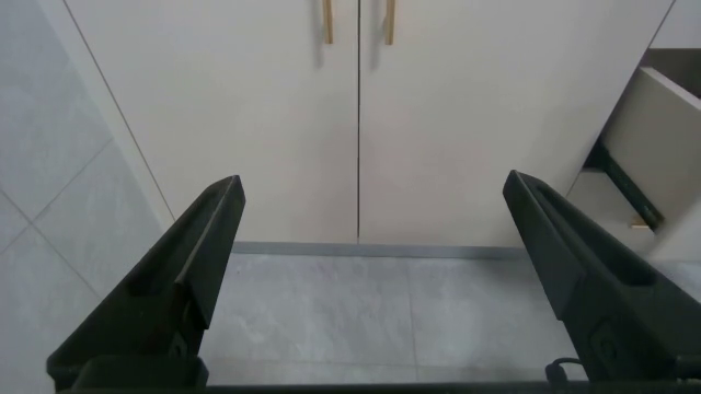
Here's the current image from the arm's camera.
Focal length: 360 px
**Question:** Looking at this photo, what's the depth of pixel (x=342, y=239) in inches? Format: JSON
**Answer:** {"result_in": 33.9}

**Question:** How far does the cabinet doors seen at (x=366, y=109) lie from the point of view of this shot in inches? Format: JSON
**Answer:** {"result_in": 23.9}

**Question:** camera to pixel (x=370, y=47) distance pls
(Unit: inches) Format: JSON
**Answer:** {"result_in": 20.9}

**Question:** Quick check: how far is the cabinet doors seen at (x=366, y=109) from pixel (x=405, y=197) in inches? Format: JSON
**Answer:** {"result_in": 9.0}

**Question:** What distance is pixel (x=58, y=41) from the camera at in inches? Format: JSON
**Answer:** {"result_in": 20.5}

